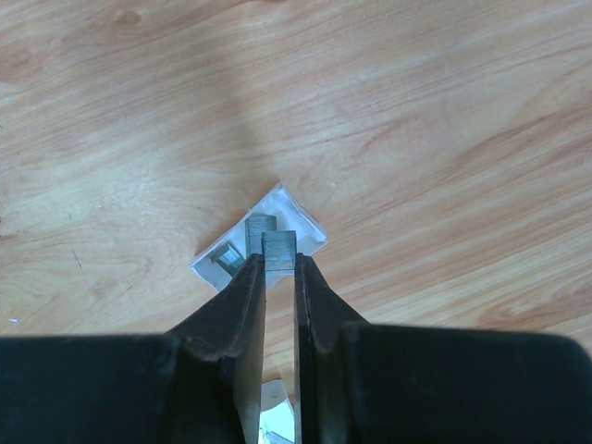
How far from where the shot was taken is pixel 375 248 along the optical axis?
18.9 cm

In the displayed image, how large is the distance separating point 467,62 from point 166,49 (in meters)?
0.12

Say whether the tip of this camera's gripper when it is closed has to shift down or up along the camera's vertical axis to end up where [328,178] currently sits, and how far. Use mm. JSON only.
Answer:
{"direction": "up", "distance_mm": 36}

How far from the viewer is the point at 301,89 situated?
0.534ft

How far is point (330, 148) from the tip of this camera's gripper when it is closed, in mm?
61

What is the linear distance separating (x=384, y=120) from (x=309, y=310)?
0.349 ft

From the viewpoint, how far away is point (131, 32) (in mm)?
150

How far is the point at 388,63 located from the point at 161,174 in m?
0.11

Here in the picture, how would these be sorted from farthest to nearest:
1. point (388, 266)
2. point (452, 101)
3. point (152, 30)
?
point (388, 266) > point (452, 101) > point (152, 30)

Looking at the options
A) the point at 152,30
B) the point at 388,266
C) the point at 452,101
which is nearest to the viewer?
the point at 152,30

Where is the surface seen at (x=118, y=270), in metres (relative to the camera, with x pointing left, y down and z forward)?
(0.082, 0.023, 0.180)

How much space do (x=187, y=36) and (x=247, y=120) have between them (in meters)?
0.04

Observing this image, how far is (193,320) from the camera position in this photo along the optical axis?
0.285 feet

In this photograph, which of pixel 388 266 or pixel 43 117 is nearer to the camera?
pixel 43 117

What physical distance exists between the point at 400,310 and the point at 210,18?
0.16 m

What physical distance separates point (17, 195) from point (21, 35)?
65mm

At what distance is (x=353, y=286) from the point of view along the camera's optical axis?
0.638ft

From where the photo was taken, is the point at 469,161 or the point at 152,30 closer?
the point at 152,30

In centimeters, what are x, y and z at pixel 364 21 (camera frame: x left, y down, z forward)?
(-2.7, -7.9, 15.7)

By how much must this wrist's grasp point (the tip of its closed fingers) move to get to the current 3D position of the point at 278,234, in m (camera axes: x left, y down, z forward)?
(-0.006, -0.012, 0.005)

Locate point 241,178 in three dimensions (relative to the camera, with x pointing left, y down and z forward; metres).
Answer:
(0.024, -0.019, 0.172)

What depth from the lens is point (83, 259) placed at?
177 mm

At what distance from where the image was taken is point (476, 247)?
19.4 cm

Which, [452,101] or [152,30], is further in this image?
[452,101]

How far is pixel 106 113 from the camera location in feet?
0.52

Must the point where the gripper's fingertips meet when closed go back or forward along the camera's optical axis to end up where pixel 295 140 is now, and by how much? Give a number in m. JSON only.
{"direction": "forward", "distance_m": 0.020}

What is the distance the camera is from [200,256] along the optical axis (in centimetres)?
18.1
